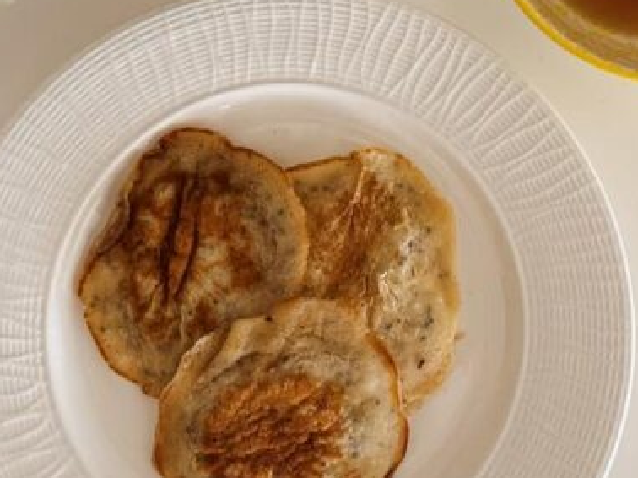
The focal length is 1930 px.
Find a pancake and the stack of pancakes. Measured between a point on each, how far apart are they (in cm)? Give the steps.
Pancake: pixel (188, 252), depth ~ 65.1 cm
Stack of pancakes: pixel (274, 325), depth ~ 65.0 cm
Offset in the image plane ~ 3.8 cm
Depth offset = 65.1 - 65.0 = 0.1 cm
Straight-line distance = sqrt(offset in the image plane**2 + depth offset**2) = sqrt(3.8**2 + 0.1**2) = 3.8 cm
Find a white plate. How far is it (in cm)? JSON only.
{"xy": [461, 441], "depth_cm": 64.7}
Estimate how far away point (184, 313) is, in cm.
65.0
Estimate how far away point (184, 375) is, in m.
0.64
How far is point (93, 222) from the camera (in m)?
0.65
